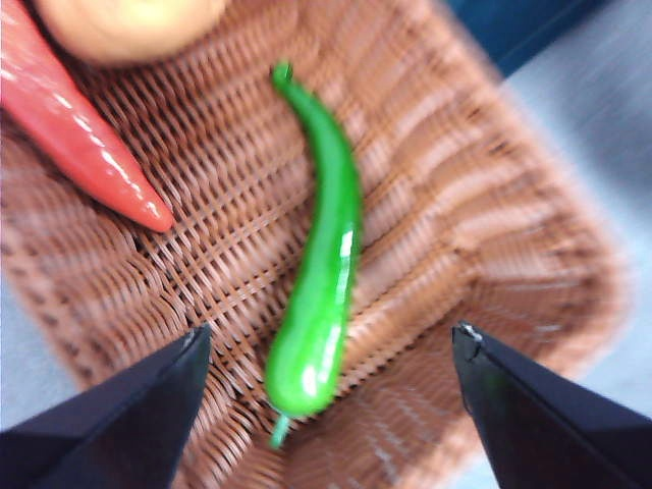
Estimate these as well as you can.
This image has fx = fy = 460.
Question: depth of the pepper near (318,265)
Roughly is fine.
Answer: ~0.20 metres

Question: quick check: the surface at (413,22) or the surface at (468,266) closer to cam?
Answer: the surface at (413,22)

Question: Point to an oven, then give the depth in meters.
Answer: I can't see the oven here.

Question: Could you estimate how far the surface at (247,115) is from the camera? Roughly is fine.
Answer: ~0.24 metres

